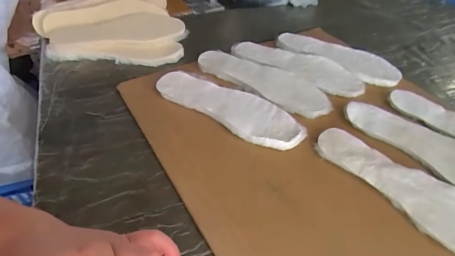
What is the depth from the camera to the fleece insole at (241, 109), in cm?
52.0
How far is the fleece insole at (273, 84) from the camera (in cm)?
57.8
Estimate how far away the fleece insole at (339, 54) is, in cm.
65.5
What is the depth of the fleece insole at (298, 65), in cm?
62.6
